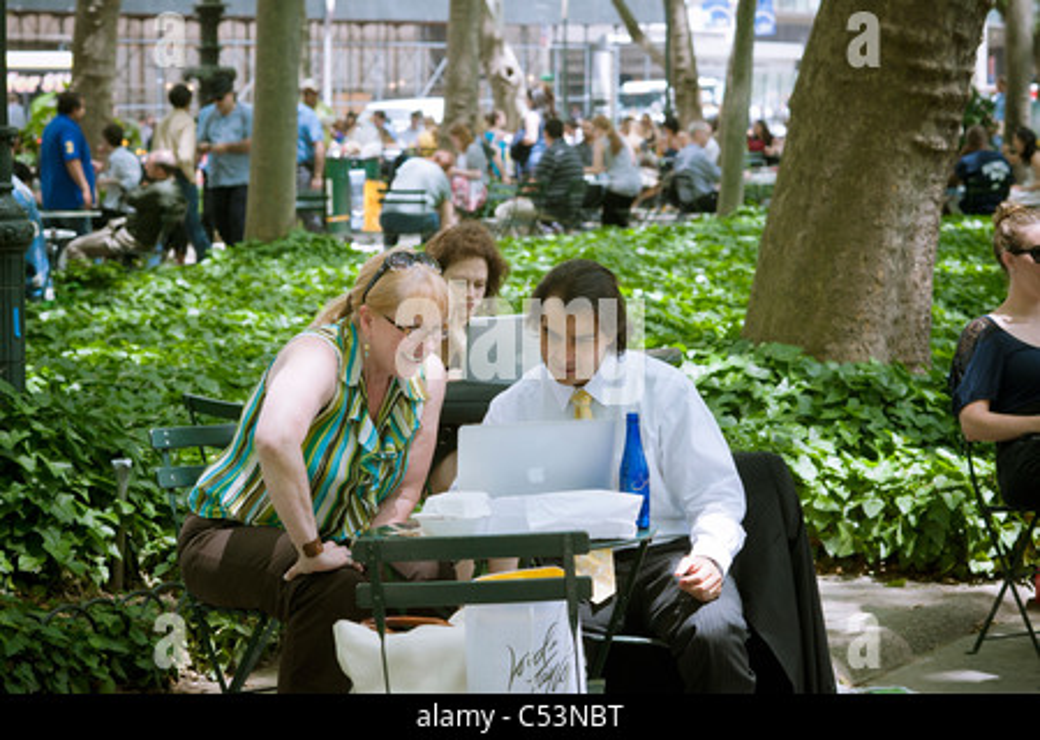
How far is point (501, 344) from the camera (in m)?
6.02
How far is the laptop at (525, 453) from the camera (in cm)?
405.1
